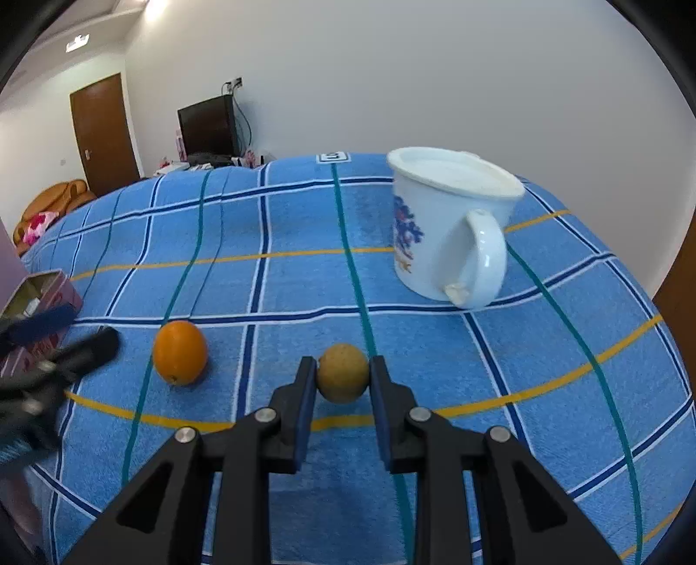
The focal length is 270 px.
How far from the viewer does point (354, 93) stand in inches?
37.65

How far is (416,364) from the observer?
15.0 centimetres

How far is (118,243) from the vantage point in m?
0.248

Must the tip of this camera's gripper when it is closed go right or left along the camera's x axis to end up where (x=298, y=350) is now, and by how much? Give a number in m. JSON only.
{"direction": "left", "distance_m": 0.027}

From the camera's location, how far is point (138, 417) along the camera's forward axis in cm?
12.0

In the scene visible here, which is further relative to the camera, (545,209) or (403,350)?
(545,209)

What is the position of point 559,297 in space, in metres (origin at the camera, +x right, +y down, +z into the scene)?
(0.177, 0.000, 0.161)

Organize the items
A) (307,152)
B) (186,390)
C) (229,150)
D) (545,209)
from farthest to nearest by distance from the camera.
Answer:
(229,150), (307,152), (545,209), (186,390)

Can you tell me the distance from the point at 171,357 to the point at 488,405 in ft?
0.609

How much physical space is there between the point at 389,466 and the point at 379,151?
1.269m

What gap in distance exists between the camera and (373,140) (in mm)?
1073

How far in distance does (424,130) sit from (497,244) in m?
1.068

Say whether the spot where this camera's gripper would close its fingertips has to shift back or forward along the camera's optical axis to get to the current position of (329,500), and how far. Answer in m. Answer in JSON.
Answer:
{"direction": "back", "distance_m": 0.035}

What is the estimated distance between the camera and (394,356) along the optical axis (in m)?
0.154

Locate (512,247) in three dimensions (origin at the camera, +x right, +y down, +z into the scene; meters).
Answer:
(0.163, -0.048, 0.212)

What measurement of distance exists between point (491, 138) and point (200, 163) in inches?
77.48

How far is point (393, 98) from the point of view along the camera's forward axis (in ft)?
2.907

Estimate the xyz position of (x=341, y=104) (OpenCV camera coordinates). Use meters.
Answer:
(0.004, -0.924, 1.029)

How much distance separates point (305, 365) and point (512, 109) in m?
1.107

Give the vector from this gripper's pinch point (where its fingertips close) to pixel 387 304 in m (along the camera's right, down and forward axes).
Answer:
(0.032, -0.031, 0.059)

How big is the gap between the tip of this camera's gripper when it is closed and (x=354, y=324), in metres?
0.048

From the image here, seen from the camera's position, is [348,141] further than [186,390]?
Yes

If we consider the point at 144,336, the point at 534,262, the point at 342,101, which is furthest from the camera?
the point at 342,101

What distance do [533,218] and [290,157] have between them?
27.6 cm

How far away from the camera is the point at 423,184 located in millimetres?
139

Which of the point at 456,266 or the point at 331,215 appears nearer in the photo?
the point at 456,266

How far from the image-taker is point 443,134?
87.6cm
